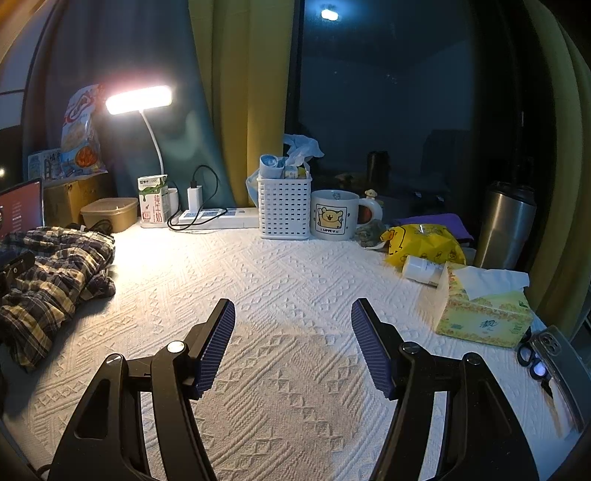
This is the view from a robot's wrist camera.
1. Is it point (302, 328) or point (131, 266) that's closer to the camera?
Point (302, 328).
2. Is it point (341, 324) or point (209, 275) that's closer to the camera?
Point (341, 324).
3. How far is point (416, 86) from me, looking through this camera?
18.4 inches.
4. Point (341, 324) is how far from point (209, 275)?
7.6 inches.
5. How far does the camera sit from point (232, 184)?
19.1 inches.
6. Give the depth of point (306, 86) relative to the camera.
18.0 inches.
